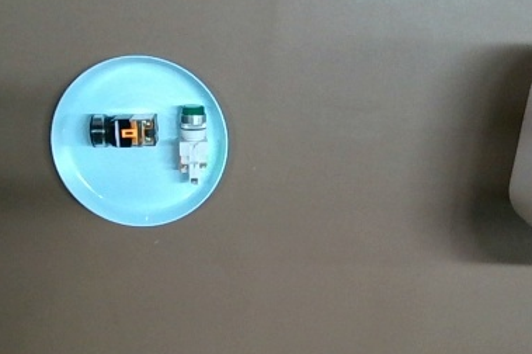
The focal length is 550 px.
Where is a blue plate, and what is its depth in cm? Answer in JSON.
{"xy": [132, 186], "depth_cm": 60.3}
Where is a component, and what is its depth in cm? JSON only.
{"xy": [191, 132], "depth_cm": 56.1}
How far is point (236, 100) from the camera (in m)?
0.58
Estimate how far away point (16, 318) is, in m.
0.65
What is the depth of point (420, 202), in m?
0.63
